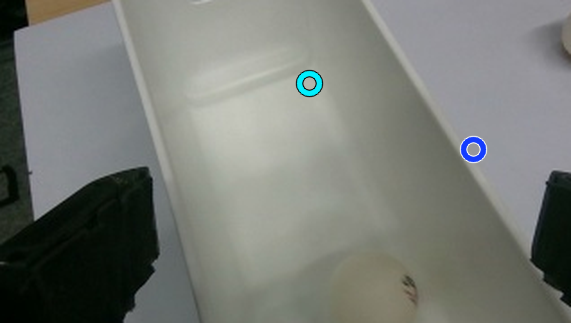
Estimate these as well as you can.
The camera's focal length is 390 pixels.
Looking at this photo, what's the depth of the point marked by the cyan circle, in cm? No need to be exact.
25
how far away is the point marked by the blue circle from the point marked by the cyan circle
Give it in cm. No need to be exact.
11
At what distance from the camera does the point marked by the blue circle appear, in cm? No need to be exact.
23
